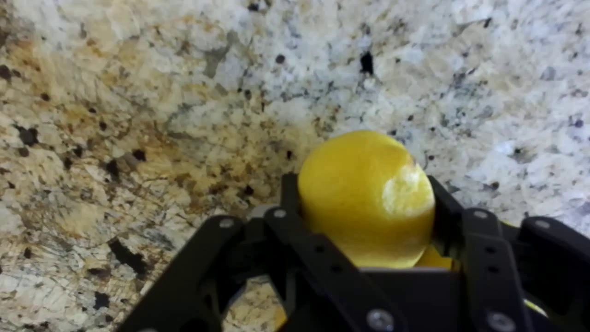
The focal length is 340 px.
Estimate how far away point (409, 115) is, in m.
0.169
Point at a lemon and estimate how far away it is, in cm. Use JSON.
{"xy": [365, 189], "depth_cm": 13.1}
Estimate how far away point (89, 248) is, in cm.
20.5
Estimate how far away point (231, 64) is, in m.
0.163
